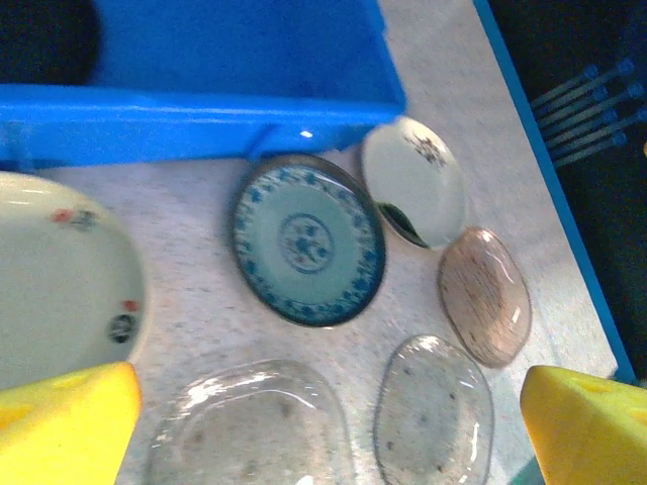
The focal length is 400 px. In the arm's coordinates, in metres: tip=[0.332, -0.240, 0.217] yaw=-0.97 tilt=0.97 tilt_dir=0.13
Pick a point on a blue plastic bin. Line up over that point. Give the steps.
Blue plastic bin: at (198, 78)
Spot straight below the gripper: (157, 384)
Error right in the image ≈ -0.005 m (as if seen from straight overhead; perspective puts the point's pixel right of the landing spot)
Error up in the image ≈ 0.237 m
Image right, in the arm's axes = (cos(yaw), sin(yaw)) = (cos(-0.97), sin(-0.97)) = (0.565, -0.825)
Image up, in the arm's axes = (-sin(yaw), cos(yaw)) = (0.825, 0.565)
Move = error right · image right + error up · image up = -0.005 · (0.565, -0.825) + 0.237 · (0.825, 0.565) = (0.193, 0.138) m
New position = tip + move = (0.332, -0.240) + (0.193, 0.138) = (0.525, -0.102) m
Length of the move = √(0.193² + 0.138²) = 0.237 m
Lined up before the move (within 0.02 m)? 0.237 ≥ 0.02, so no
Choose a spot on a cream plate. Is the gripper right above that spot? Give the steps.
Cream plate: at (73, 285)
Spot straight below the gripper: (157, 384)
Error right in the image ≈ -0.058 m
Error up in the image ≈ 0.057 m
Image right, in the arm's axes = (cos(yaw), sin(yaw)) = (cos(-0.97), sin(-0.97)) = (0.565, -0.825)
Image up, in the arm's axes = (-sin(yaw), cos(yaw)) = (0.825, 0.565)
Move = error right · image right + error up · image up = -0.058 · (0.565, -0.825) + 0.057 · (0.825, 0.565) = (0.014, 0.080) m
New position = tip + move = (0.332, -0.240) + (0.014, 0.080) = (0.346, -0.160) m
Length of the move = √(0.014² + 0.080²) = 0.081 m
Lined up (within 0.02 m)? 0.081 ≥ 0.02, so no
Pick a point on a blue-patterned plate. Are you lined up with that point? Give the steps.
Blue-patterned plate: at (306, 229)
Spot straight below the gripper: (157, 384)
Error right in the image ≈ 0.104 m
Error up in the image ≈ 0.129 m
Image right, in the arm's axes = (cos(yaw), sin(yaw)) = (cos(-0.97), sin(-0.97)) = (0.565, -0.825)
Image up, in the arm's axes = (-sin(yaw), cos(yaw)) = (0.825, 0.565)
Move = error right · image right + error up · image up = 0.104 · (0.565, -0.825) + 0.129 · (0.825, 0.565) = (0.165, -0.013) m
New position = tip + move = (0.332, -0.240) + (0.165, -0.013) = (0.497, -0.253) m
Length of the move = √(0.165² + (-0.013)²) = 0.166 m
Lined up (within 0.02 m)? 0.166 ≥ 0.02, so no
